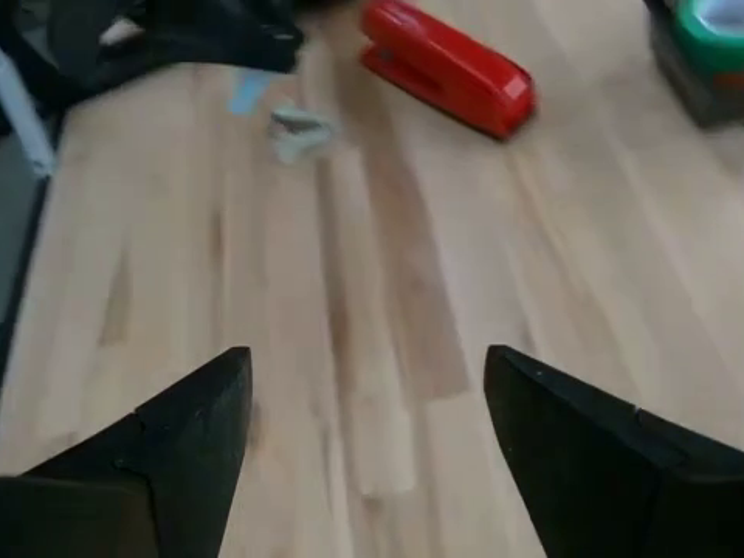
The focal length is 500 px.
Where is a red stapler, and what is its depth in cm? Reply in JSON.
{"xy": [459, 76], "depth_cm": 37.6}
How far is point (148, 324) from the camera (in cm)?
42.8
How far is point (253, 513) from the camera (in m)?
0.323
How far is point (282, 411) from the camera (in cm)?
34.8
